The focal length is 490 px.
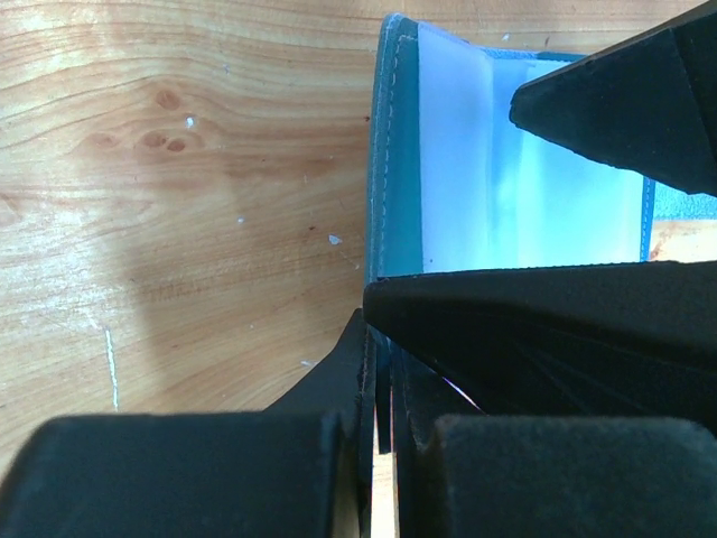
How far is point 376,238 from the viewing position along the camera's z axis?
106mm

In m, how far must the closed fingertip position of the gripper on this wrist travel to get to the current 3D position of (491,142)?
0.070

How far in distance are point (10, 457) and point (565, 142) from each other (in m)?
0.177

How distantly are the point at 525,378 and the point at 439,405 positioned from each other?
0.051 ft

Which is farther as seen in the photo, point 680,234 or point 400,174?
point 680,234

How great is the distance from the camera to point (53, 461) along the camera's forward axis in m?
0.034

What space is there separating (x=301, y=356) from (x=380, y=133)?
0.081 m

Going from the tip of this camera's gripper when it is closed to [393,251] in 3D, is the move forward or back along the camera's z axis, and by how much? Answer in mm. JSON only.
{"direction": "back", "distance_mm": 38}

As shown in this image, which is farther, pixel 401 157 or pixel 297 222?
pixel 297 222

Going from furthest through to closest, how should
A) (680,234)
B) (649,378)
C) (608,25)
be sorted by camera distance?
1. (680,234)
2. (608,25)
3. (649,378)

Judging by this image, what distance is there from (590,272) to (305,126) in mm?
98

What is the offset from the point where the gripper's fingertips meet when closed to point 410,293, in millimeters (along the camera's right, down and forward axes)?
(0, -16, -59)

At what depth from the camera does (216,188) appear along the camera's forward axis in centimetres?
13.5

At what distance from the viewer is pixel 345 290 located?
0.508ft

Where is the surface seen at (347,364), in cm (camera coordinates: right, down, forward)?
(-0.2, 2.1, 10.6)

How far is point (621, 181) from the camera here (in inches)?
6.85

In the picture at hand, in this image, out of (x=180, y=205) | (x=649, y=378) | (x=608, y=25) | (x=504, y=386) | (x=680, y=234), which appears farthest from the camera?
(x=680, y=234)

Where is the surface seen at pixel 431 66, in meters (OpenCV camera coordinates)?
(0.017, -0.046, 0.108)

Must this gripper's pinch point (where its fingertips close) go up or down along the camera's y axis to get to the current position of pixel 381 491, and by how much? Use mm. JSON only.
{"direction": "down", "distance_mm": 61}

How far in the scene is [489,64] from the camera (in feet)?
0.487

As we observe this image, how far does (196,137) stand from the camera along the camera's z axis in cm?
13.1

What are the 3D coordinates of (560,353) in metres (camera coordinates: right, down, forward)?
(0.030, 0.013, 0.069)

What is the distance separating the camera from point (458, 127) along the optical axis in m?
0.131

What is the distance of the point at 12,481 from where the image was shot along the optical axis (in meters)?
0.034

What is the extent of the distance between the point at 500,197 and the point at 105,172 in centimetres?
11.6

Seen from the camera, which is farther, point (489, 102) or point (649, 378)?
point (489, 102)

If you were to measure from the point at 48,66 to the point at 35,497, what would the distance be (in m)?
0.117
